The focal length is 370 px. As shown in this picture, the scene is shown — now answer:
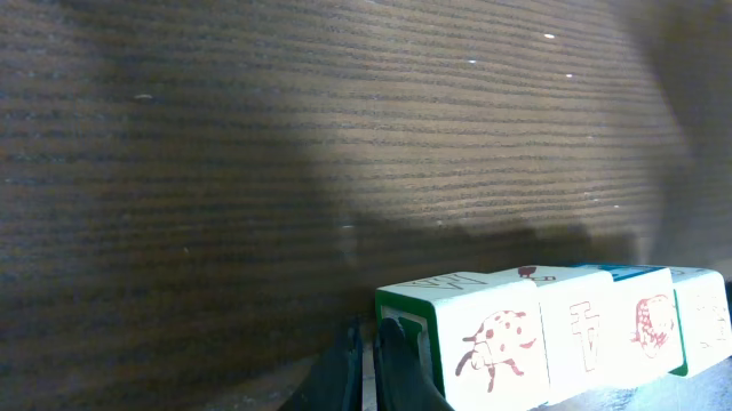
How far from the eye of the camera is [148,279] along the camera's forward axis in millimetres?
80

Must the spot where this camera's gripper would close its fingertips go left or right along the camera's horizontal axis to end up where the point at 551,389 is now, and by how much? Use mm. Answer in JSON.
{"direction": "right", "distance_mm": 45}

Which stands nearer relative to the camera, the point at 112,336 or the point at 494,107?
the point at 112,336

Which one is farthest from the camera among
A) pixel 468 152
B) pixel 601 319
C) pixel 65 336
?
pixel 468 152

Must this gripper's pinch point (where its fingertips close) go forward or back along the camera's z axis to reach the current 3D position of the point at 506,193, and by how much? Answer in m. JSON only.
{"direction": "forward", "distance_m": 0.032}

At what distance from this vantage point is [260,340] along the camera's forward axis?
0.089 metres

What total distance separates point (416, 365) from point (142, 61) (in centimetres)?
8.8

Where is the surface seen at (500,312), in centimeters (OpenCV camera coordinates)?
(2.9, 2.4, 8.3)

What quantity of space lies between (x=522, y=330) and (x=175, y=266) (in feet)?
0.262

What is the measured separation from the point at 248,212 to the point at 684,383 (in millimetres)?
199

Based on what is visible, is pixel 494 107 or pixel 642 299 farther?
pixel 494 107

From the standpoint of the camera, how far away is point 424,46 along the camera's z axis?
118mm

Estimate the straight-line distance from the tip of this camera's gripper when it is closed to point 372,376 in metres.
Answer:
0.014

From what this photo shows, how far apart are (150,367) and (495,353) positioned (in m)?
0.075

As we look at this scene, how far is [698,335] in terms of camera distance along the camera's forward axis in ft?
0.366

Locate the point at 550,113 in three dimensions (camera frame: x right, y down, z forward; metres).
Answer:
(0.069, -0.036, 0.141)

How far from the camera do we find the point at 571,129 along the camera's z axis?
0.476 ft

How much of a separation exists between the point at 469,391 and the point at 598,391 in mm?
94

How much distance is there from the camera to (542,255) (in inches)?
5.20

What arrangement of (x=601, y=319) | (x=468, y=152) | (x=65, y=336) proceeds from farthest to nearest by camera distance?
(x=468, y=152) → (x=601, y=319) → (x=65, y=336)

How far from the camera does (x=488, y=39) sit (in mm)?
131

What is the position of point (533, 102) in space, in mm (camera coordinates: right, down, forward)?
(61, -39, 137)

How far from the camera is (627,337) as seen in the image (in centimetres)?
10.1

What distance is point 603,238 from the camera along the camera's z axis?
148mm

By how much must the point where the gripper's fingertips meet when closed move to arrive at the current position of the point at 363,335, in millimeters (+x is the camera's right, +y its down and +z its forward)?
(-1, 1, 5)
